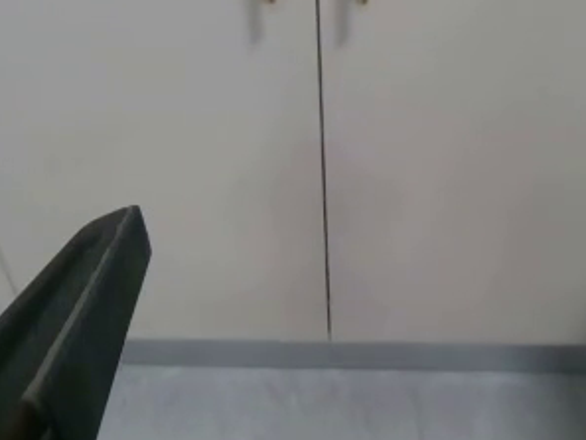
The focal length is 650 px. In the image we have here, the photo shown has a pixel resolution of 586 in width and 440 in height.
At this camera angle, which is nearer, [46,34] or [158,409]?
[46,34]

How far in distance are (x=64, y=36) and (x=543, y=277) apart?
0.61 m

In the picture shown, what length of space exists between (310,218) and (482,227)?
0.20 m

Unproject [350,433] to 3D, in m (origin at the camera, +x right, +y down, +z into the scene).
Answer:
(0.083, 0.309, 0.902)

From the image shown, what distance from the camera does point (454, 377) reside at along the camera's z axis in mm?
967

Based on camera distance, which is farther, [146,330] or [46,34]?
[146,330]

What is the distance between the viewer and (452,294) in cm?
81.4

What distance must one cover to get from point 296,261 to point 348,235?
0.08 m

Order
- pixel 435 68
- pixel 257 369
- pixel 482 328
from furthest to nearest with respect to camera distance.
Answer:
pixel 257 369 > pixel 482 328 > pixel 435 68

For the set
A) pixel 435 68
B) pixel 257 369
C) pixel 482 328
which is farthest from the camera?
pixel 257 369

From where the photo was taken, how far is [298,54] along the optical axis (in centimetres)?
64.4

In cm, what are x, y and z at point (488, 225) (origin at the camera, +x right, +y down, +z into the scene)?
(23.3, 0.7, 74.2)

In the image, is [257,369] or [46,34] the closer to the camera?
[46,34]

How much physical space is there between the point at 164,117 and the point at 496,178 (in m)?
0.37

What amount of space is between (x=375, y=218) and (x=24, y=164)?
40.9cm

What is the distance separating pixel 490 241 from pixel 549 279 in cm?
10.3

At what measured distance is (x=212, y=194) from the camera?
0.75 metres

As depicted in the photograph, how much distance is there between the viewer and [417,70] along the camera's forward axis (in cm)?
63.9

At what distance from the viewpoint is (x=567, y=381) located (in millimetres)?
938

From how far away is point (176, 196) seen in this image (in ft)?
2.49

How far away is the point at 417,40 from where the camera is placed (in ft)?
2.04

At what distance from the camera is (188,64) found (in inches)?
26.00

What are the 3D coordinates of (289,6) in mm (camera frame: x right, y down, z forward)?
(-3, -202, 616)
